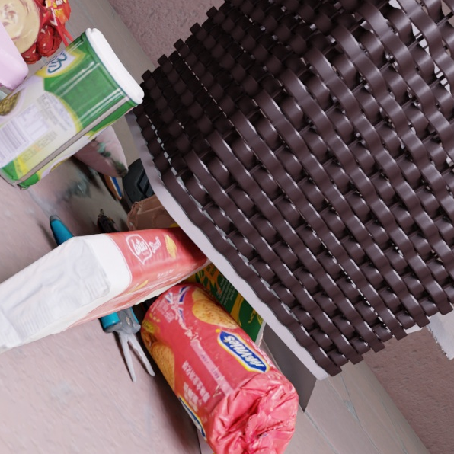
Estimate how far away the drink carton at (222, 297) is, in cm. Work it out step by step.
Opposite edges: (195, 273), (262, 337)
True size parallel to the image plane ≈ 8.3 cm
Apparent size = √((262 - 195)² + (337 - 273)²) = 93 px
Focal length ≈ 700 px
Depth = focal length · true size / apparent size = 700 · 8.3 / 93 = 62.5 cm
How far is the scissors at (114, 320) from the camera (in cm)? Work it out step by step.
Opposite edges: (64, 224), (147, 371)
True size parallel to the image plane ≈ 13.5 cm
Apparent size = √((147 - 64)² + (371 - 224)²) = 169 px
Depth = focal length · true size / apparent size = 700 · 13.5 / 169 = 55.9 cm
